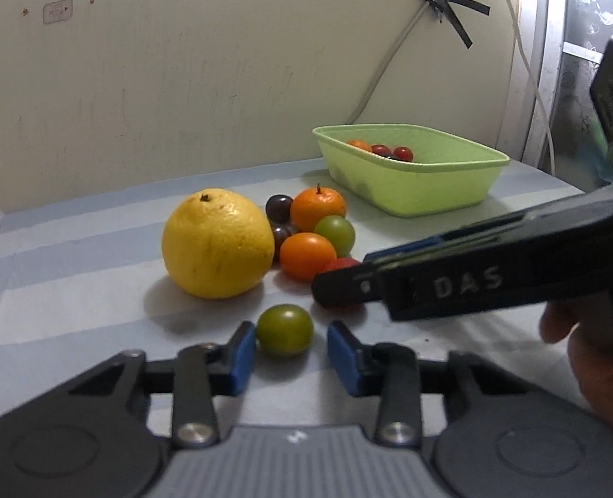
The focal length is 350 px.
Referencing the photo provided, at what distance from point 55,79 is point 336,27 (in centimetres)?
33.3

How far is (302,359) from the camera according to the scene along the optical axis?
16.1 centimetres

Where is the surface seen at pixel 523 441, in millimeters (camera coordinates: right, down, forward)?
(43, 38, 50)

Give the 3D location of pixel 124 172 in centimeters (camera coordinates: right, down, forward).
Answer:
(-20.4, -8.7, 34.4)

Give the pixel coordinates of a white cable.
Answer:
[382,69]

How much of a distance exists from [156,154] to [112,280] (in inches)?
8.02

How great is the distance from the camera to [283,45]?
0.352 meters

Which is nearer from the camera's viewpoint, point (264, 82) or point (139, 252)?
point (139, 252)

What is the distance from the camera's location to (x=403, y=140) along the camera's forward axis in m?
0.422

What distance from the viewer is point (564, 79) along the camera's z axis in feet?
1.555

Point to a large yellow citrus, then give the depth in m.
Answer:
(217, 244), 0.168 m

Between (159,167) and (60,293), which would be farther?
(159,167)

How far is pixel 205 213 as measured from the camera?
0.170m

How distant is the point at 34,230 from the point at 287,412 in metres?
0.293

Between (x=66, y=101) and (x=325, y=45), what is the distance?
308 mm

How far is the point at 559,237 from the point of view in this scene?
65 millimetres

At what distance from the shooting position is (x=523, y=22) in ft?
1.513

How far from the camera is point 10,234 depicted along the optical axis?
246mm

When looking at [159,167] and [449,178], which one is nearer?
[449,178]
